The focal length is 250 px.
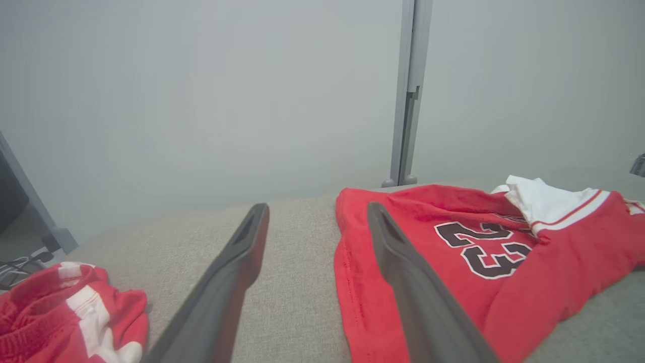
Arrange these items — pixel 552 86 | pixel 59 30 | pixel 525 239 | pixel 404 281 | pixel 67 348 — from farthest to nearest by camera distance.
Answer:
pixel 552 86
pixel 59 30
pixel 525 239
pixel 67 348
pixel 404 281

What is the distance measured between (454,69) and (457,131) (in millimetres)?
175

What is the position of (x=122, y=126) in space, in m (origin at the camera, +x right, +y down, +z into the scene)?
(-0.453, -0.113, 0.552)

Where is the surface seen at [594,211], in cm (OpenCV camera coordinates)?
(30.7, 4.0, 26.5)

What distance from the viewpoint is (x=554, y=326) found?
0.18m

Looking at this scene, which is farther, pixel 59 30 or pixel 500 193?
pixel 59 30

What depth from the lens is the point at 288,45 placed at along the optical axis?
21.50 inches

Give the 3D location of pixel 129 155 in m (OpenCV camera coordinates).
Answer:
(-0.459, -0.049, 0.583)

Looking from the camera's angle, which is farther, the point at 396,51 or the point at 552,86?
the point at 552,86

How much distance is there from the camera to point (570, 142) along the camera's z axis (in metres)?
0.78

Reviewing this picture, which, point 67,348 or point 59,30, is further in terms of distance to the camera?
point 59,30

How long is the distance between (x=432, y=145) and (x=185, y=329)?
76.9cm

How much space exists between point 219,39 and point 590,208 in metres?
0.66

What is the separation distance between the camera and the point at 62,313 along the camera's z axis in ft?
0.63

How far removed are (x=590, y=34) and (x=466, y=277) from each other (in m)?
0.86

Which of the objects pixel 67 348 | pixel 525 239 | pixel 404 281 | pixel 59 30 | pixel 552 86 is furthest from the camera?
pixel 552 86

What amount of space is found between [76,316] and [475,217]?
40.6cm

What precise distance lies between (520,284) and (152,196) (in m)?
0.74

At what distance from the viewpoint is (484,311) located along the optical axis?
203 mm

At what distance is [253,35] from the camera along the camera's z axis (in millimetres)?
525

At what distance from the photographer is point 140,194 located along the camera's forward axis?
0.63m

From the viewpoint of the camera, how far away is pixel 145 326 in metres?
0.21

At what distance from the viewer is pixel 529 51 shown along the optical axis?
2.075 ft
